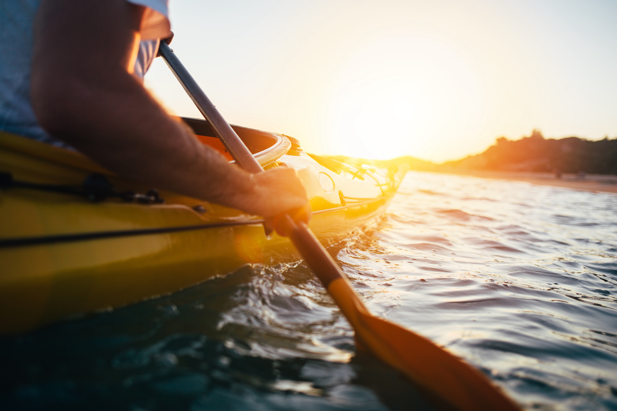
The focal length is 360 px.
Operator: Going by depth from the camera, is the paddle shaft at (251,166) the nearer one relative to the surface at (214,161)?
[A] Yes
[B] No
Robot: [B]
Operator: Say which is more distant from the camera: the surface at (205,244) or the surface at (2,347).
[A] the surface at (205,244)
[B] the surface at (2,347)
Robot: [A]
Operator: Quick sanity check: the surface at (155,252) more than 31 cm out from the camera?
[A] Yes
[B] No
Robot: [A]
